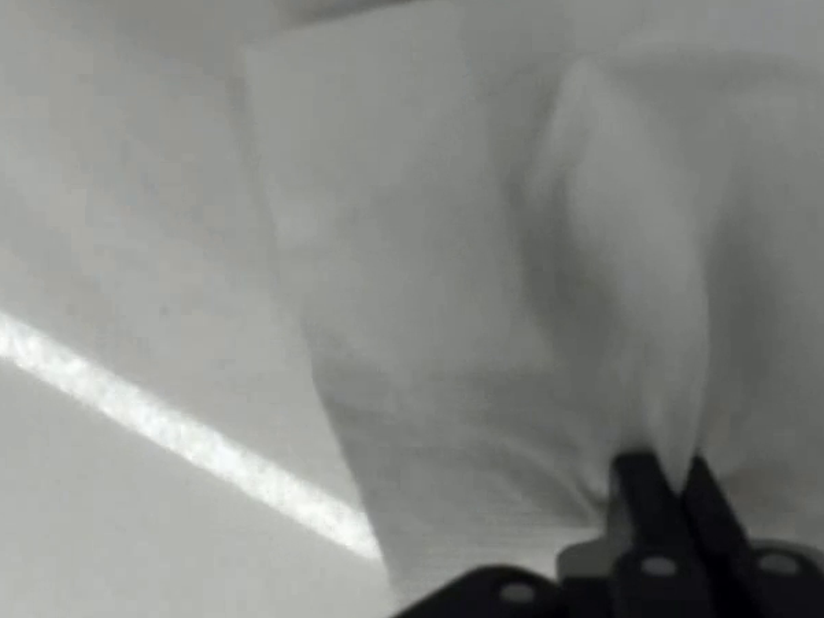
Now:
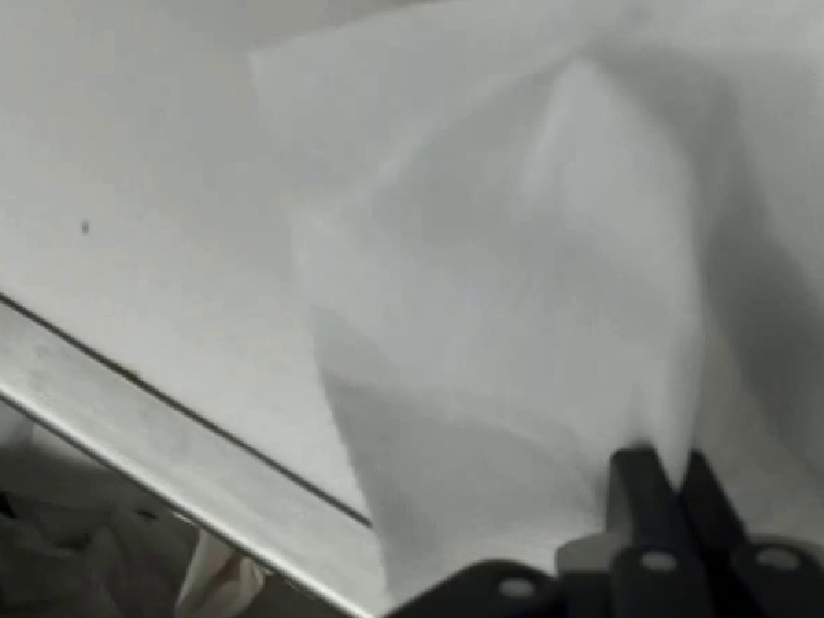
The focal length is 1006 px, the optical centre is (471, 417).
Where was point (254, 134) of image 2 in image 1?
out of view
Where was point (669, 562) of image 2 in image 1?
on the gripper
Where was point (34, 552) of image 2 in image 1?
out of view
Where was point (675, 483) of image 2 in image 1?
on the gripper
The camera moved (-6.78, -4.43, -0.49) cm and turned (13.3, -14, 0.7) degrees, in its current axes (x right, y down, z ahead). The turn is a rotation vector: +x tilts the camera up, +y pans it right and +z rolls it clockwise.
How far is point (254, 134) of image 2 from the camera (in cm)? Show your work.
Match in image 1: out of view, so can't triangulate
Depth by eye ≈ 18.7 cm
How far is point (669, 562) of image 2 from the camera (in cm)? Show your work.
Match in image 1: it moves with the camera, so can't triangulate
Depth by eye ≈ 12.7 cm
